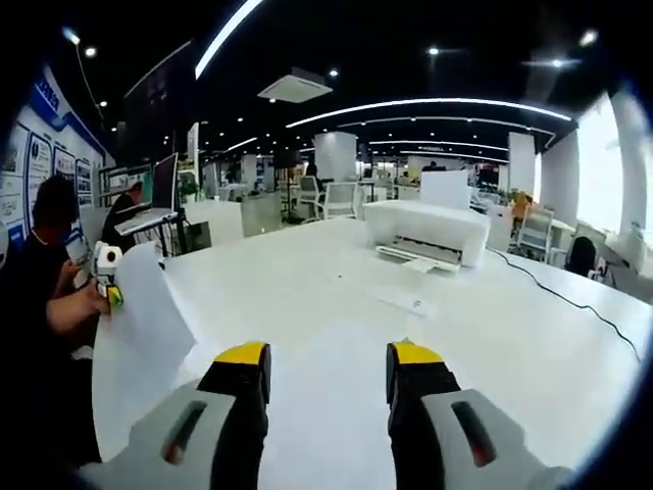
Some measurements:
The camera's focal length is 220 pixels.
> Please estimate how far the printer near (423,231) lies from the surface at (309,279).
15.3 inches
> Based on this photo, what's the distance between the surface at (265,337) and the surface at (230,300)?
5.9 inches
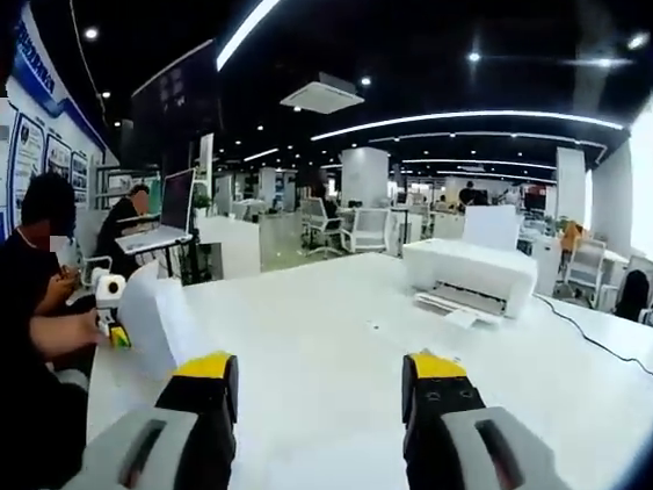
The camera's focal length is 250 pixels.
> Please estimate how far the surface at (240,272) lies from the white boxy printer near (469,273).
80.7 inches
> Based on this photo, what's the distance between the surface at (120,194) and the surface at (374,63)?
199.5 inches
